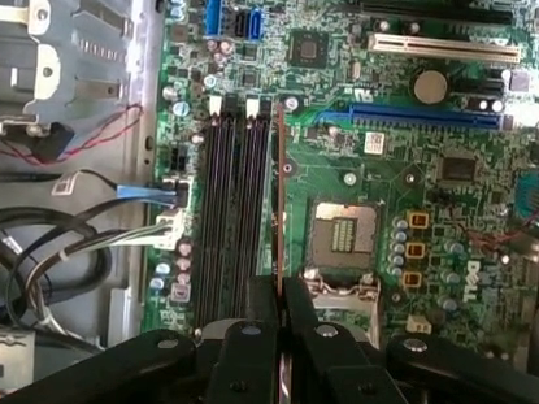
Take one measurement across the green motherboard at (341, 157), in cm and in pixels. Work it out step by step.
Real size ≈ 23.4 cm
Endpoints: (156, 140), (537, 175)
Size in pixels = √((537 - 156)² + (175 - 140)²) = 383 px
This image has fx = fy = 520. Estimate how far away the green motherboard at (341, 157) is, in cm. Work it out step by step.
Depth = focal length · real size / size in pixels = 520 · 23.4 / 383 = 31.8 cm
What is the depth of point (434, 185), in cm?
31.5
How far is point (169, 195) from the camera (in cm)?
29.1
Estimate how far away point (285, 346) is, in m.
0.13
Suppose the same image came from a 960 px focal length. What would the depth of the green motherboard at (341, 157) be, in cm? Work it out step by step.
Depth = focal length · real size / size in pixels = 960 · 23.4 / 383 = 58.7 cm
